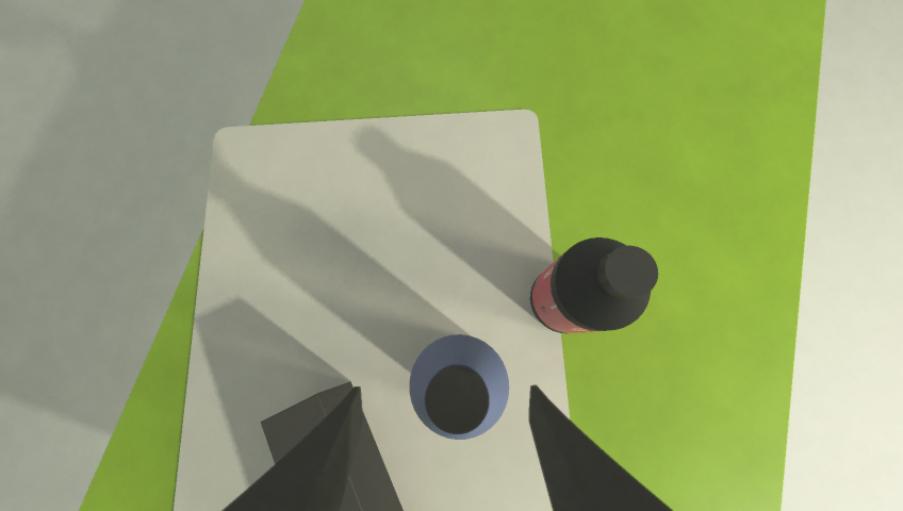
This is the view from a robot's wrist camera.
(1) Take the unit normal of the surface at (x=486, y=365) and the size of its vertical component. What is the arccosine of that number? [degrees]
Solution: 65
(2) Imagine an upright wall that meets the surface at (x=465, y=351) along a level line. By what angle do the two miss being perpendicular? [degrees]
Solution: 65
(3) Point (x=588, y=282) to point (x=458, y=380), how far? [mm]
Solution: 113
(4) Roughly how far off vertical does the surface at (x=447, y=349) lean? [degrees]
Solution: 25
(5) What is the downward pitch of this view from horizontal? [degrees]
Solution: 77
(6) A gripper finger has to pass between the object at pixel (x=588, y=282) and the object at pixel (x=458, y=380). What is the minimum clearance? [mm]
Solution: 57
